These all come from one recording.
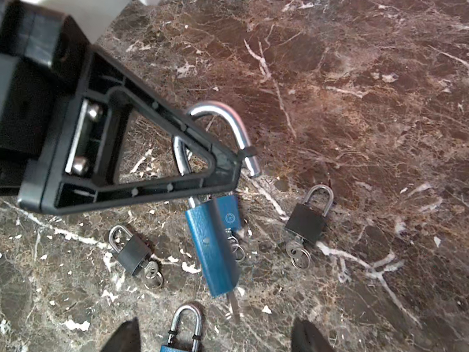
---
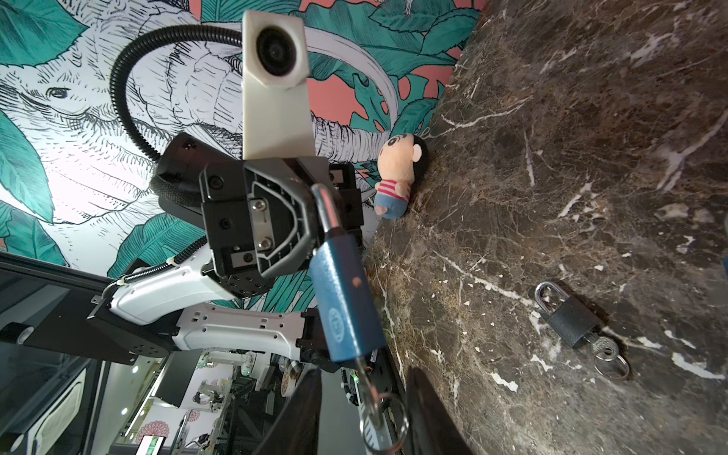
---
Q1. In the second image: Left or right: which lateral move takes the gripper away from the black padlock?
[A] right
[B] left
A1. B

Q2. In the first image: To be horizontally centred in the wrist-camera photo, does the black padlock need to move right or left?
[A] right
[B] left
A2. A

